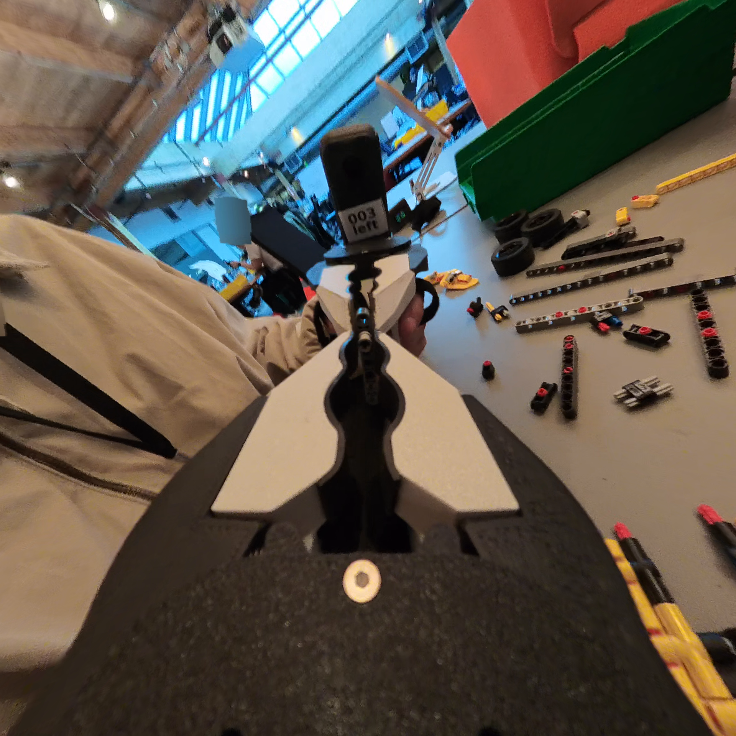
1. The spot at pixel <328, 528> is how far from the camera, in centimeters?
21.9 centimeters
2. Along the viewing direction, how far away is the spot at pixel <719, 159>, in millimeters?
288 millimeters
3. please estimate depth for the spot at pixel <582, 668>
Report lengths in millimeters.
41 millimeters
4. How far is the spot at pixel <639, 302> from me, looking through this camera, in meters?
0.219 meters
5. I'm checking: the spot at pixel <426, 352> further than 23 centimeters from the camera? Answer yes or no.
yes
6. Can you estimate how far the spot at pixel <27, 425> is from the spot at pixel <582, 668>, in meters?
0.327 meters
